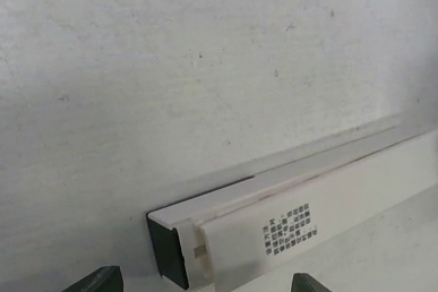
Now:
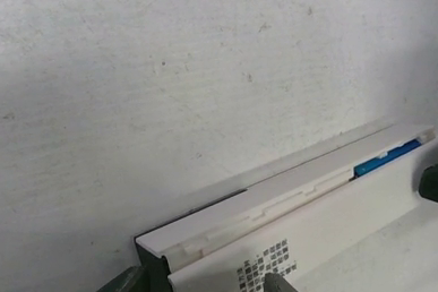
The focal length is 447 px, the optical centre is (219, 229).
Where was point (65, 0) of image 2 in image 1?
out of view
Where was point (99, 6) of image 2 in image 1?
[146, 2]
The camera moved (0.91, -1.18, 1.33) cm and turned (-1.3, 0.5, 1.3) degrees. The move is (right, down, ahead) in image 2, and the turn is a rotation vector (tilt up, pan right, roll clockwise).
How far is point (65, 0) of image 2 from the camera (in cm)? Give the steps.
Same point in image 1: out of view, so can't triangulate
Depth: about 13.1 cm
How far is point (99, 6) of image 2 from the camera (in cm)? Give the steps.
Same point in image 1: (146, 2)
Lens distortion: small
With the camera's turn undone = (146, 2) rotated by (1.3, -0.5, -1.3) degrees = (136, -9)
Shift in x = 136 - 99 = 37 px
Pixels from centre = 136 - 219 = -83 px
Depth = (focal length * move right - pixels from centre * move ahead) / shift = (447 * 0.91 - (-83) * 1.33) / 37 = (406.77 - (-110.39)) / 37 = 517.16 / 37 = 14.0 cm
